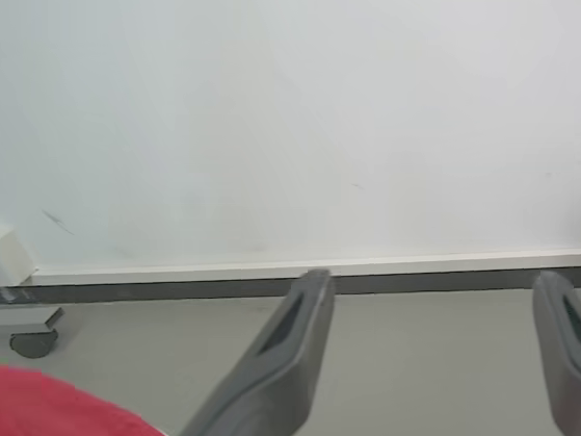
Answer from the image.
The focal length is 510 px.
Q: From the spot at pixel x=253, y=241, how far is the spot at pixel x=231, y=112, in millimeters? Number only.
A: 216
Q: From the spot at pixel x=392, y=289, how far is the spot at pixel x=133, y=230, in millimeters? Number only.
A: 442
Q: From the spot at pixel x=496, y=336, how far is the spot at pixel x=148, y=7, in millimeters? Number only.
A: 636
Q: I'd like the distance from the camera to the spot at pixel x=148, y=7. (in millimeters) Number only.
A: 728
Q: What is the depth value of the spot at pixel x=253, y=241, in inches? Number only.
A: 34.5
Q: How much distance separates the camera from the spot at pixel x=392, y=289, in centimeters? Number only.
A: 82.9
